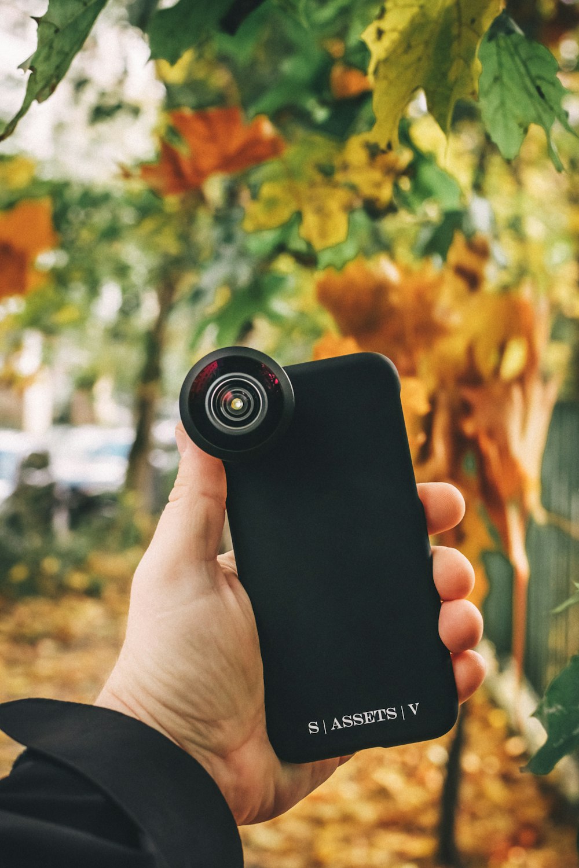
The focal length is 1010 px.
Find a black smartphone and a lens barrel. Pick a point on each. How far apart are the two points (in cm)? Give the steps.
Black smartphone: at (329, 548), depth: about 36.0 cm
Lens barrel: at (236, 403), depth: about 33.7 cm
Gap in the image plane: about 6.1 cm
Depth gap = 36.0 - 33.7 = 2.3 cm
Total distance = sqrt(gap in the image plane^2 + depth gap^2) = sqrt(6.1^2 + 2.3^2) = 6.5 cm
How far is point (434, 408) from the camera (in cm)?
41.9
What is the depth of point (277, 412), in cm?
34.1
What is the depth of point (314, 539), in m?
0.360
